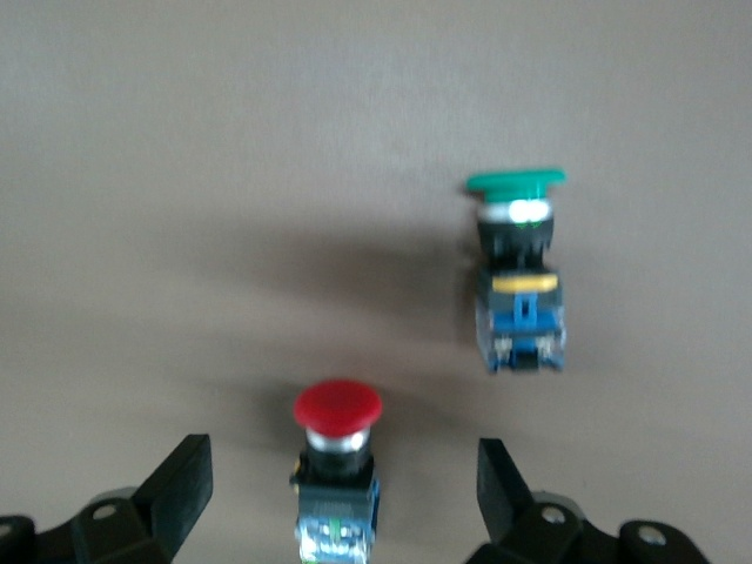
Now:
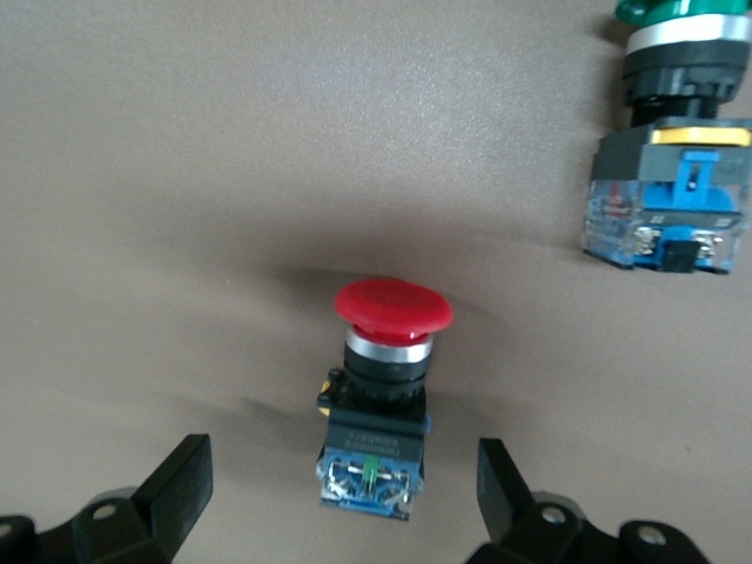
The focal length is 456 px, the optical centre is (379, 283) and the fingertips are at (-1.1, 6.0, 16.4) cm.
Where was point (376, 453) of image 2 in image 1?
[337, 515]
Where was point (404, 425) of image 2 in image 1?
[355, 493]
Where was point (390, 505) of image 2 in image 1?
[353, 556]
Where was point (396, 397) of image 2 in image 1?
[346, 474]
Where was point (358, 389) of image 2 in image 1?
[319, 470]
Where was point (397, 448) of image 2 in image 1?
[352, 511]
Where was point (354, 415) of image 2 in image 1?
[317, 489]
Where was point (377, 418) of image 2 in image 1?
[335, 490]
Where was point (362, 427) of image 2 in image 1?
[324, 498]
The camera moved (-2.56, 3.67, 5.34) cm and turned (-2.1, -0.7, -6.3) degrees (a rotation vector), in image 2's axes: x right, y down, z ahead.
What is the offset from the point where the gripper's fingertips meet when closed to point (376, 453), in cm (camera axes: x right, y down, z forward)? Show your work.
Match in image 1: (337, 515)
Lens distortion: small
Corrected for the turn = (337, 515) rotated by (2.1, 0.7, 6.3) degrees = (319, 489)
Shift in x = 319 - 376 = -57 px
Pixels from centre = 319 - 379 = -60 px
Depth = (focal length · move right - pixels from centre · move ahead) / shift = (456 · (-2.56) - (-60) · 5.34) / (-57) = (-1167.36 - (-320.4)) / (-57) = -846.96 / (-57) = 14.9 cm
Right of the camera = (x - centre x) · depth / focal length = (376 - 379) · 14.9 / 456 = -0.1 cm
Down from the camera = (y - centre y) · depth / focal length = (453 - 283) · 14.9 / 456 = 5.6 cm
From the fingertips = (right, down, depth) - fingertips = (-0.1, 5.6, 14.9) - (-1.1, 6.0, 16.4) = (1.0, -0.4, -1.5) cm
Between the fingers? yes
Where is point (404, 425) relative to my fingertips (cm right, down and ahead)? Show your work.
Match in image 1: (355, 493)
Lens distortion: small
Corrected for the turn = (355, 493) rotated by (2.1, 0.7, 6.3) degrees = (339, 469)
Shift in x = 339 - 404 = -65 px
Pixels from centre = 339 - 379 = -40 px
Depth = (focal length · move right - pixels from centre · move ahead) / shift = (456 · (-2.56) - (-40) · 5.34) / (-65) = (-1167.36 - (-213.6)) / (-65) = -953.76 / (-65) = 14.7 cm
Right of the camera = (x - centre x) · depth / focal length = (404 - 379) · 14.7 / 456 = 0.8 cm
Down from the camera = (y - centre y) · depth / focal length = (425 - 283) · 14.7 / 456 = 4.6 cm
From the fingertips = (right, down, depth) - fingertips = (0.8, 4.6, 14.7) - (-1.1, 6.0, 16.4) = (1.9, -1.4, -1.7) cm
Between the fingers? maybe
